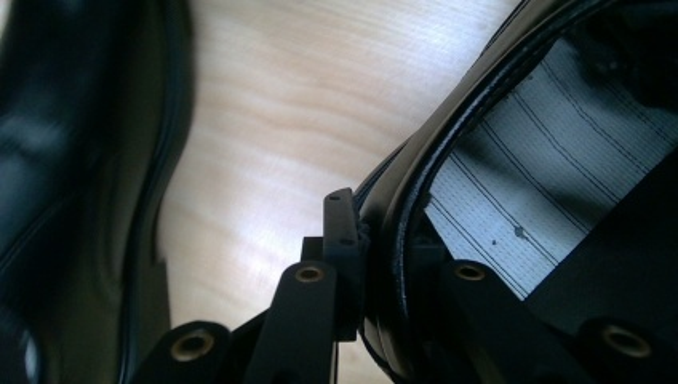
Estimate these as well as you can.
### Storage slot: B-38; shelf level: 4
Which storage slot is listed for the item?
The listed storage slot is B-38.

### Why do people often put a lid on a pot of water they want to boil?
A lid traps heat and steam, so the water boils faster.

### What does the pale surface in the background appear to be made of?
Wood or wood-look laminate

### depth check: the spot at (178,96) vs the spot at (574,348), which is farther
the spot at (178,96)

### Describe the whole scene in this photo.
Two dark shoes rest on a pale, wood-grained surface, one on the left and one on the right. A black gripper at the bottom has its jaws around the edge of the right one, whose light striped lining is visible inside.

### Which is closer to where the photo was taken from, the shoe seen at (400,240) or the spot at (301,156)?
the shoe seen at (400,240)

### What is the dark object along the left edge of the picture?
A black shoe

